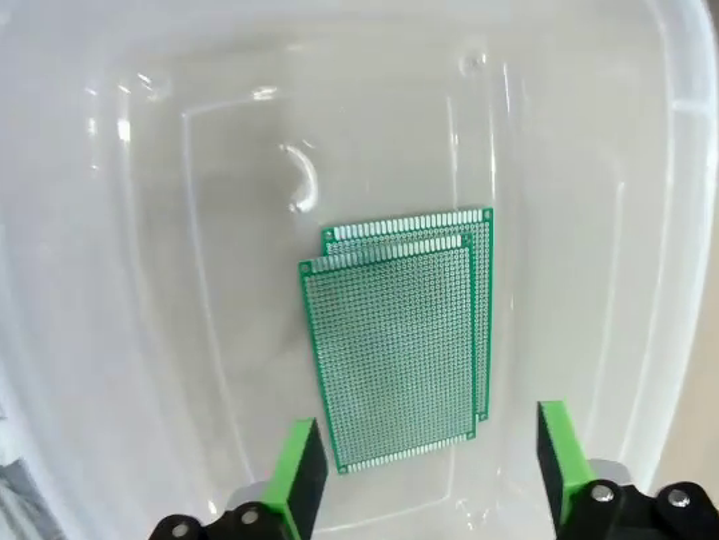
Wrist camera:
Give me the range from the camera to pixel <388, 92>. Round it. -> 8 in
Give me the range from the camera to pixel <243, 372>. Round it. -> 9 in
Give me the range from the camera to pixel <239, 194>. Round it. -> 8 in
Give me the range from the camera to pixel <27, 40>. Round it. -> 4 in
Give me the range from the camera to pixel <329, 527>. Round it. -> 10 in
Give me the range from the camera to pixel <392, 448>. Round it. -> 10 in
